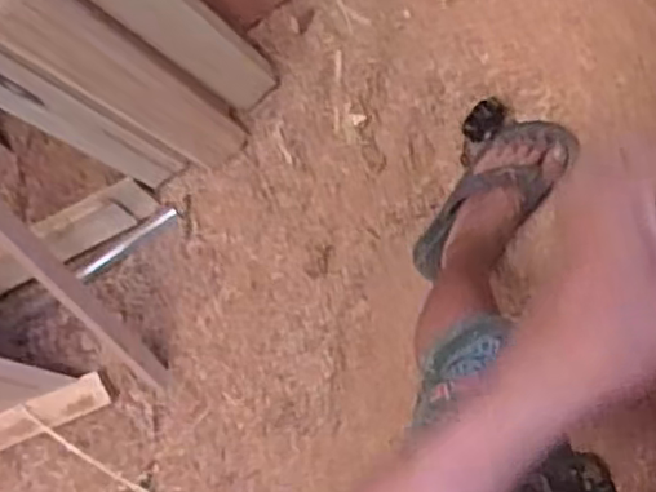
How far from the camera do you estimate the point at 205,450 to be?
4.515 feet

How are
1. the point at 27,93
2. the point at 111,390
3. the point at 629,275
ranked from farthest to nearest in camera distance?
the point at 111,390, the point at 27,93, the point at 629,275

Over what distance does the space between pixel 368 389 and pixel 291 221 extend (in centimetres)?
28.0

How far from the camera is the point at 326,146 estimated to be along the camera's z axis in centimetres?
129.7

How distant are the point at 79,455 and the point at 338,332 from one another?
1.543 ft

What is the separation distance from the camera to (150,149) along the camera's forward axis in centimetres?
124.8

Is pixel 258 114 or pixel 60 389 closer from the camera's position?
pixel 258 114

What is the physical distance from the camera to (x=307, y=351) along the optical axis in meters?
1.335

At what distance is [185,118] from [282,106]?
15.1 centimetres

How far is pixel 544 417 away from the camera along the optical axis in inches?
12.96

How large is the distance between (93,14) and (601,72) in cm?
68.7

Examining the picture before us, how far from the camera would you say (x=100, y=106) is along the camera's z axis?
1.115 metres

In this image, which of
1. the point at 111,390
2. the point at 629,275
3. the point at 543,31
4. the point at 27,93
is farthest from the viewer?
the point at 111,390

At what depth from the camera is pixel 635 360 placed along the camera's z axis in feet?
1.099

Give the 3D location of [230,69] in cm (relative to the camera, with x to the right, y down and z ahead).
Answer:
(-12.5, -22.9, 118.6)

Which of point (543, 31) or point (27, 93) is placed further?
point (543, 31)

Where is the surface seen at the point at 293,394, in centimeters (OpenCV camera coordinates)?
(-5.2, 22.8, 135.1)

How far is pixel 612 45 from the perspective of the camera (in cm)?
123.5

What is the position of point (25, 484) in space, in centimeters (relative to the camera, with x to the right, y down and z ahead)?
(-49.6, 39.4, 147.4)

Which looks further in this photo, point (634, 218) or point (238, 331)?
point (238, 331)

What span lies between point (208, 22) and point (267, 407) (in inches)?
22.76

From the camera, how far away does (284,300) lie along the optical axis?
1337 millimetres

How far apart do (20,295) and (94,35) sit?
57.1cm
